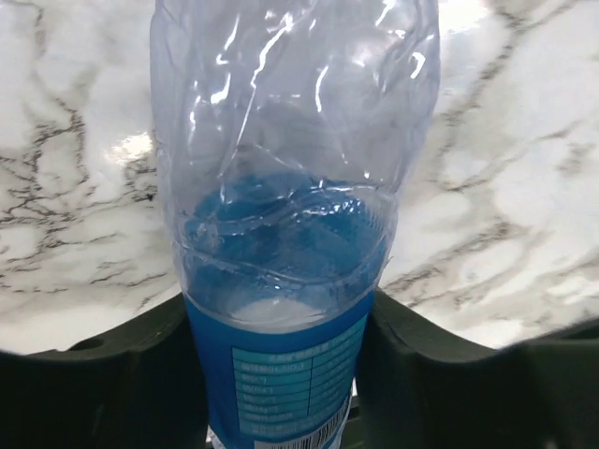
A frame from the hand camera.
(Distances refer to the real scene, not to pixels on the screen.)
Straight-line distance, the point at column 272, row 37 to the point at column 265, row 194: 4.6 centimeters.
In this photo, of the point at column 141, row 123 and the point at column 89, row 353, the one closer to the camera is the point at column 89, row 353.
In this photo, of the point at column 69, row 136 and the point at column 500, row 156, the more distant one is the point at column 500, row 156.
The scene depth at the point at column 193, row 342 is 9.5 centimeters.
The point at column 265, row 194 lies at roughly 12.1 centimeters from the camera.
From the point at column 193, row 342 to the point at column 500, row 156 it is 13.1 centimeters.
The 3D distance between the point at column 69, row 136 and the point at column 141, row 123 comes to 2.2 centimeters.
